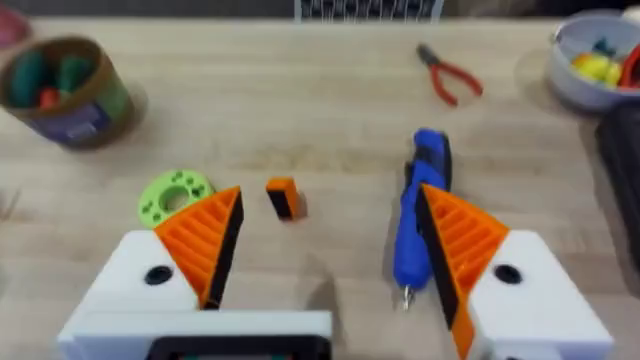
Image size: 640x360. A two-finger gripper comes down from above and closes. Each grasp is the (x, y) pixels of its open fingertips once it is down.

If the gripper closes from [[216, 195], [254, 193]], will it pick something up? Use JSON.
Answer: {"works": false, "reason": "misses"}

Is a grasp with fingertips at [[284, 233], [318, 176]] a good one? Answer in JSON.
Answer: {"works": false, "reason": "slips"}

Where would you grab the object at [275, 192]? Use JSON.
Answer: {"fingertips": [[263, 192], [302, 193]]}

